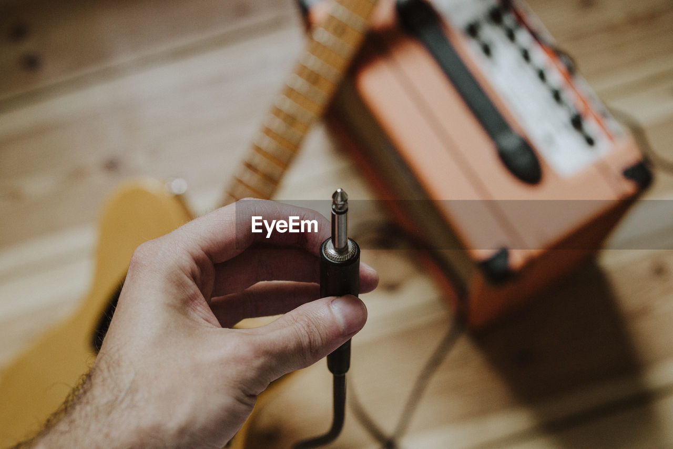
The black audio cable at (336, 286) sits 26.8 cm from the camera.
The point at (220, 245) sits 31.4 cm from the camera.
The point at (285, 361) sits 27.7 cm from the camera.
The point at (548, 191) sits 39.7 cm from the camera.
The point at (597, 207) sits 39.0 cm from the camera.
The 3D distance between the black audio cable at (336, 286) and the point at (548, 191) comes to 19.3 cm.
